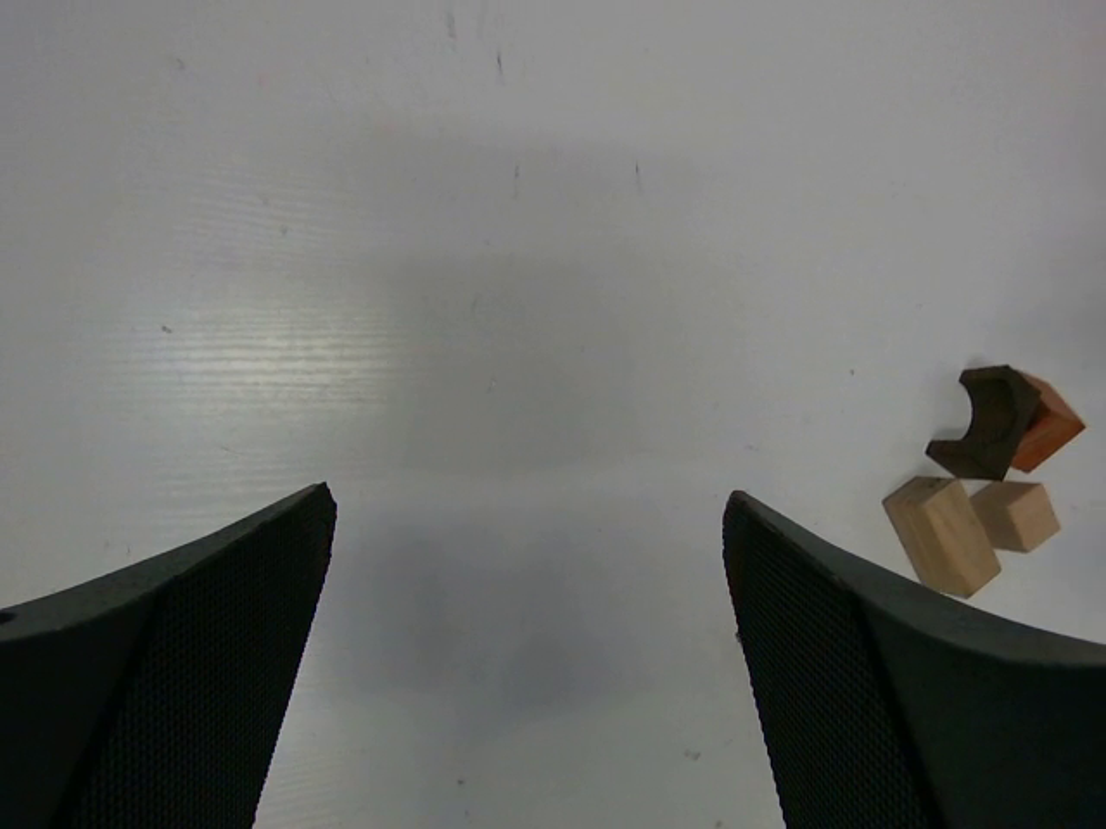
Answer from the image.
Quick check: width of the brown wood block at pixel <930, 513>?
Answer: Approximately 40 mm
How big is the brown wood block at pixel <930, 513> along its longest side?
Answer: Approximately 68 mm
